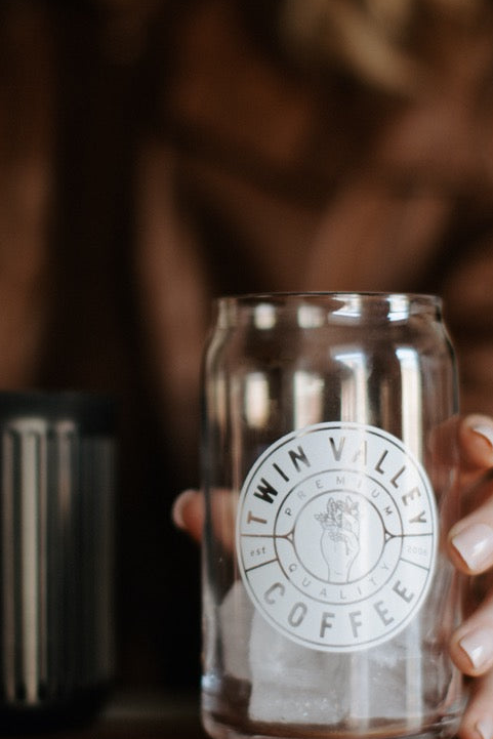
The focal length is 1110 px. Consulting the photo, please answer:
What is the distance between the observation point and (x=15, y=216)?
2.93ft

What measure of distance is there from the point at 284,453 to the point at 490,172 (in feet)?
1.86

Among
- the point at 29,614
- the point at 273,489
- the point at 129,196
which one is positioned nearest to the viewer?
the point at 273,489

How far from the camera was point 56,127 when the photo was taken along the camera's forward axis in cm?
89

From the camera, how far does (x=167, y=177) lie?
2.90ft

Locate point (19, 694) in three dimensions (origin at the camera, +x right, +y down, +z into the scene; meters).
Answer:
(-0.10, 0.14, 0.49)

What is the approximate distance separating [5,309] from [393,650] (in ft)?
1.81

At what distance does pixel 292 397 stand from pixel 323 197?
49cm

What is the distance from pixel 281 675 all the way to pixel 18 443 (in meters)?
0.16

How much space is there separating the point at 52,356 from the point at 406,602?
20.7 inches

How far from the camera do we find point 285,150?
0.89 meters

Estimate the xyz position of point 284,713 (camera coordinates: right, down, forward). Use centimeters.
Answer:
(1, 13, 42)

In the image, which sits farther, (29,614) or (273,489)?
(29,614)

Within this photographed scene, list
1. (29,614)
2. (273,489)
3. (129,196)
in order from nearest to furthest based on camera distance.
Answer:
(273,489), (29,614), (129,196)

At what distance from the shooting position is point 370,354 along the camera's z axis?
1.40 ft

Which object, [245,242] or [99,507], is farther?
[245,242]

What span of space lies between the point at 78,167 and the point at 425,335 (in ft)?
1.69

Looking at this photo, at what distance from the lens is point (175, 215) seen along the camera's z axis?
2.91 feet

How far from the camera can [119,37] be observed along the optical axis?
2.92 ft

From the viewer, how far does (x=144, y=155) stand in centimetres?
88

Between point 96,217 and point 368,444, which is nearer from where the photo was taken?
point 368,444

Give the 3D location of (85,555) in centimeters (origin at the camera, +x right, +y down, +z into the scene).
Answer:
(-7, 9, 52)

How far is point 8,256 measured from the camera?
2.92ft
